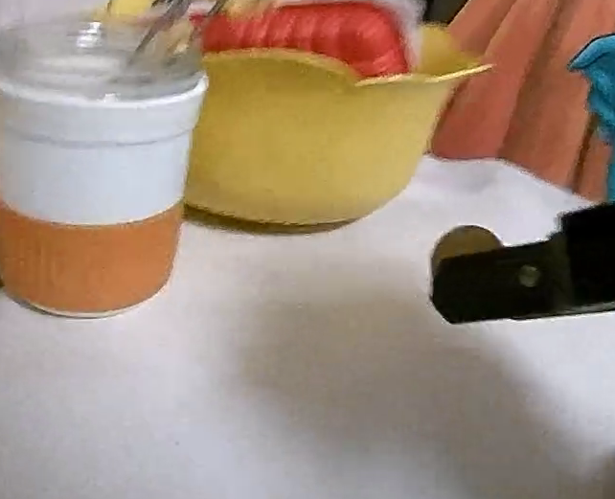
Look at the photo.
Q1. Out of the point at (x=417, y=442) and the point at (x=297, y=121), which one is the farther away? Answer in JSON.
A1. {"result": "point at (x=297, y=121)"}

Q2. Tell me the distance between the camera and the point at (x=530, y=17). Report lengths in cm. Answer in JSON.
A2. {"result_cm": 68.6}

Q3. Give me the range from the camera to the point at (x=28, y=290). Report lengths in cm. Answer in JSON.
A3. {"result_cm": 26.0}

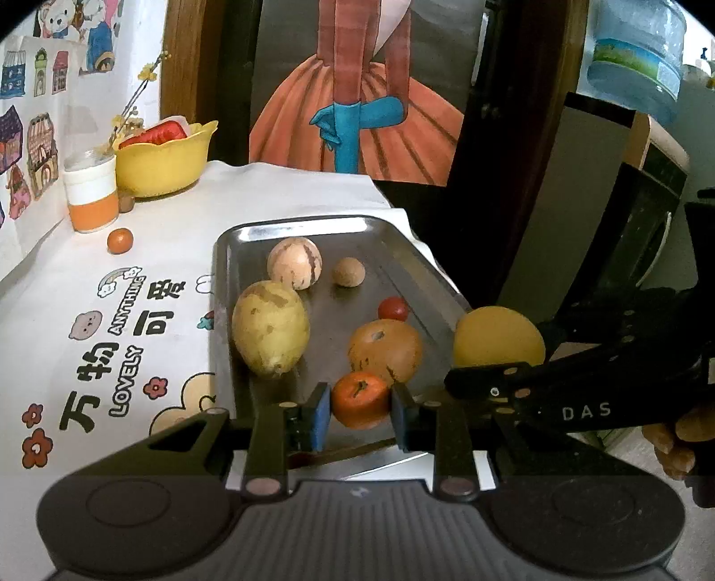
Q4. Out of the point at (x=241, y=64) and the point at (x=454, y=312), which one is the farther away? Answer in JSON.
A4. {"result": "point at (x=241, y=64)"}

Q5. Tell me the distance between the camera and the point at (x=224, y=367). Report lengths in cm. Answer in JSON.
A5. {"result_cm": 19.3}

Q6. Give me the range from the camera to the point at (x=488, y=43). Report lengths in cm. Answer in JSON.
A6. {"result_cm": 66.7}

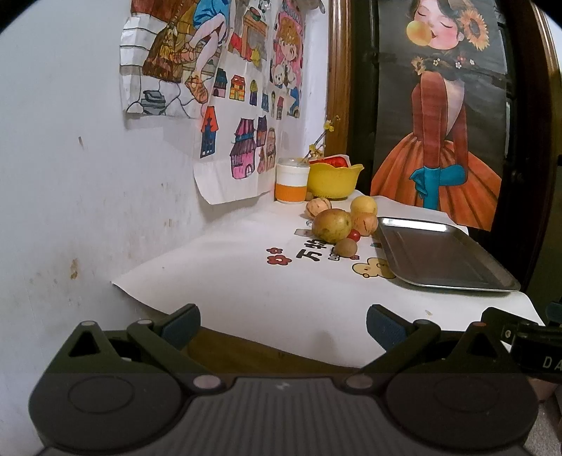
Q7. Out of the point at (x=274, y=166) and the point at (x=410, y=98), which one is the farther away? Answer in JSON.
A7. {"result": "point at (x=410, y=98)"}

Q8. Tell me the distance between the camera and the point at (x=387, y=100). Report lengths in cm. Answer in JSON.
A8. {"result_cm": 87.1}

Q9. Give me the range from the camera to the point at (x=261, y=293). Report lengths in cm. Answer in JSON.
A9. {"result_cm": 24.9}

